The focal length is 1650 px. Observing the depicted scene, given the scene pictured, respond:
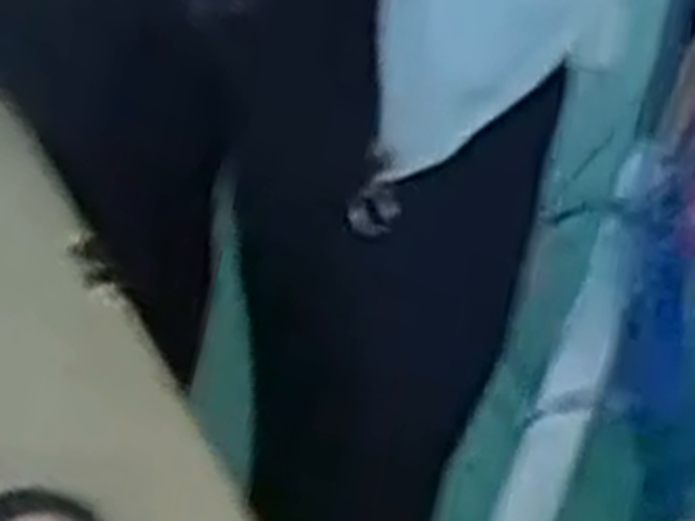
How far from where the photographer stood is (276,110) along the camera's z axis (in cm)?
77.8

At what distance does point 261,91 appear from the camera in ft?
2.53

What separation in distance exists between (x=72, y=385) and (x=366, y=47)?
199 mm

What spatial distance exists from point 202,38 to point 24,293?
0.472ft

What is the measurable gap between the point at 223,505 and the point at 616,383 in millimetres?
668

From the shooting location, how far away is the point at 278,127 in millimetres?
786

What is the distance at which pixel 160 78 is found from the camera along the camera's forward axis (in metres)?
0.78

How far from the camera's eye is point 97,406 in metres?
0.67

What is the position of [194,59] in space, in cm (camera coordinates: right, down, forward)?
(-7.1, -9.3, 76.7)

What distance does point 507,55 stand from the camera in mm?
741

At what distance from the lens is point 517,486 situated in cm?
136.8

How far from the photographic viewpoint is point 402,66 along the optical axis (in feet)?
2.41

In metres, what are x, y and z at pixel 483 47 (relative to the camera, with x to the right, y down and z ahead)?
(0.060, -0.094, 0.737)

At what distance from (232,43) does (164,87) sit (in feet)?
0.16

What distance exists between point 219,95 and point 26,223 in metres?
0.11

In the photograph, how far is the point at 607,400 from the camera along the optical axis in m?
1.26

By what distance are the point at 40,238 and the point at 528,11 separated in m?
0.24

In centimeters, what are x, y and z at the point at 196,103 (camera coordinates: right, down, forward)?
(-7.2, -7.5, 78.6)
